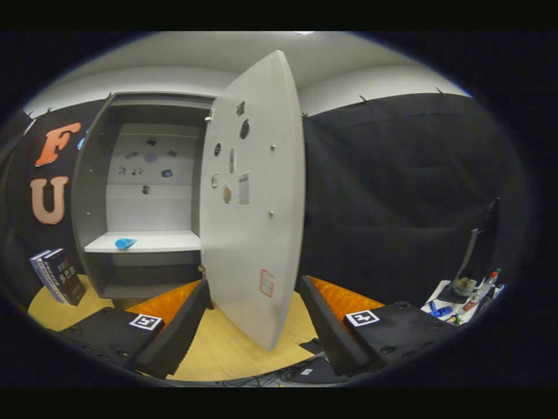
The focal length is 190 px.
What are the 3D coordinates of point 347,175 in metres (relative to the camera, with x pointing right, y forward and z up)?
(0.450, 1.166, 0.252)

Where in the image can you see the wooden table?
(232, 349)

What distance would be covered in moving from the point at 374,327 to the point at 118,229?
94.5 centimetres

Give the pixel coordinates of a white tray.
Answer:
(458,302)

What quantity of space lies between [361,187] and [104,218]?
1376 mm

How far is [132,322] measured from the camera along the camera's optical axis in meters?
0.056

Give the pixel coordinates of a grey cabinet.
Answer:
(93, 192)

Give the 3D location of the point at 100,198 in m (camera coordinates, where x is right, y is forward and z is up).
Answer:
(-0.700, 0.507, 0.064)

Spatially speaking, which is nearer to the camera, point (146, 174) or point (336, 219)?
point (146, 174)

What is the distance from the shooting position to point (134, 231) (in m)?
0.675

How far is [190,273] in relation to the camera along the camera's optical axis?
82.0 centimetres

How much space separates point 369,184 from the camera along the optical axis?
1079 millimetres

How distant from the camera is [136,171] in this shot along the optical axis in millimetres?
669

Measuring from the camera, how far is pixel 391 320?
0.224ft

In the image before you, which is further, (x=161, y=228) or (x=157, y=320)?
(x=161, y=228)

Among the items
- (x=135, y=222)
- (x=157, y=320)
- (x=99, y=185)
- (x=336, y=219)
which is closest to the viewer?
(x=157, y=320)

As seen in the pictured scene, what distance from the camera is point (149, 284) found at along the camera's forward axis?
60.7 cm

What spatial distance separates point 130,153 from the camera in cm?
63.8

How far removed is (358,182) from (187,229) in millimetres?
1035

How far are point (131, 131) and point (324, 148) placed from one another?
1.158 metres
